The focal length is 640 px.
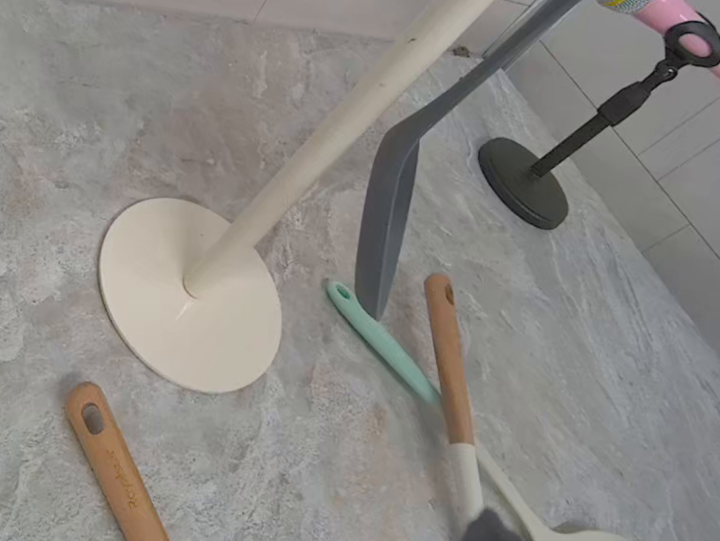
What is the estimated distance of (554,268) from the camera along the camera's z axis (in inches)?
29.82

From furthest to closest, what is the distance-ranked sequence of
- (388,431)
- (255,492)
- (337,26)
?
1. (337,26)
2. (388,431)
3. (255,492)

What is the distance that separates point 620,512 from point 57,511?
0.46 m

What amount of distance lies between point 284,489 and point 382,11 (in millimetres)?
575

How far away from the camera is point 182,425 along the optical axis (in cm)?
37.8

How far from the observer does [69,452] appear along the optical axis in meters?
0.32

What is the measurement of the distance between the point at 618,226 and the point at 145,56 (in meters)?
0.63

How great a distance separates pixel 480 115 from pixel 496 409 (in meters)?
0.39

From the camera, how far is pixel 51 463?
1.033 ft

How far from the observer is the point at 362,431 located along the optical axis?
47.1 cm

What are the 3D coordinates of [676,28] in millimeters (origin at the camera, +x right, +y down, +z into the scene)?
(268, -208, 663)

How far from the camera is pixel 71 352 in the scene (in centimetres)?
34.9

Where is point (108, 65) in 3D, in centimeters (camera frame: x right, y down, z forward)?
(-20.1, -15.5, 47.8)

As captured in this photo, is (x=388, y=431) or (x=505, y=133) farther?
(x=505, y=133)

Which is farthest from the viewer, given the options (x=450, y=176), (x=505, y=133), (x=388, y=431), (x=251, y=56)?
(x=505, y=133)

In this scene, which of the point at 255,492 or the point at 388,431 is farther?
the point at 388,431

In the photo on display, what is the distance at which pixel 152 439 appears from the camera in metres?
0.36

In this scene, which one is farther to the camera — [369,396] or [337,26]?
[337,26]

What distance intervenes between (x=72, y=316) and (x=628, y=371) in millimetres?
564

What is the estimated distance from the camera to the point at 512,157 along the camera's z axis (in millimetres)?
808

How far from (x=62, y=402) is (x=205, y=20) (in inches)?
15.65

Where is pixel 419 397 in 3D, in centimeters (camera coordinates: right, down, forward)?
(3.6, 8.6, 52.6)

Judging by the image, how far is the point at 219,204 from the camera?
0.49 metres
